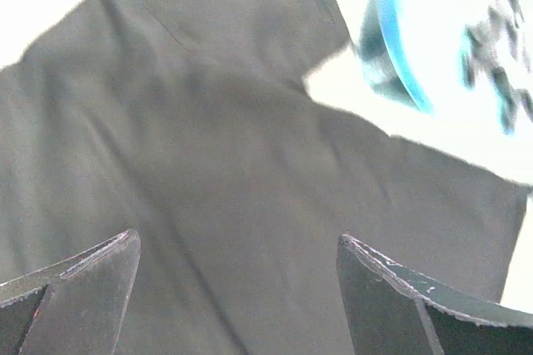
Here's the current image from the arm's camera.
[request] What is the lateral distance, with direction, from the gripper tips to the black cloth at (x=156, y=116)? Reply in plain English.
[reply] 6.5 centimetres left or so.
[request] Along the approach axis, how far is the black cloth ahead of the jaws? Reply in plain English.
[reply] About 12.9 centimetres, forward only.
